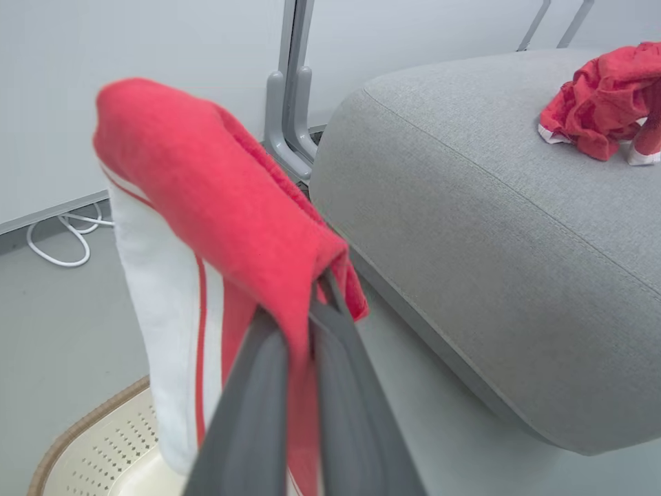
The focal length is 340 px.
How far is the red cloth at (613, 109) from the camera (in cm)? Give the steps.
Actual span ~ 12.9 cm
Opposite edges: (587, 153), (654, 43)
Span in the image = sqrt((654 - 587)**2 + (153 - 43)**2) = 129 px
Depth = focal length * actual span / span in the image = 340 * 12.9 / 129 = 34.0 cm
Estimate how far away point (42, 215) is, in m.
0.57
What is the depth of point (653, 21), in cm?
94.7
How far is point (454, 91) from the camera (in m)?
0.46
